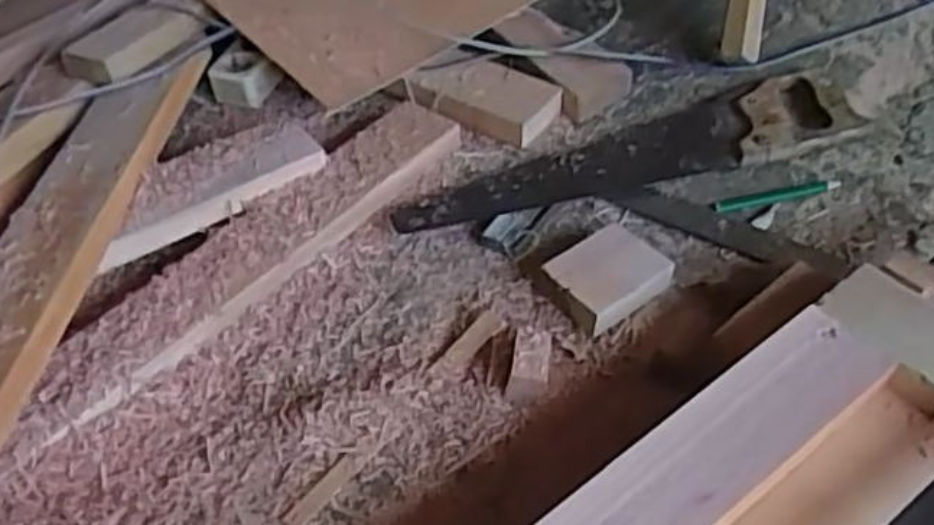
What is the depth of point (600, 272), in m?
0.805
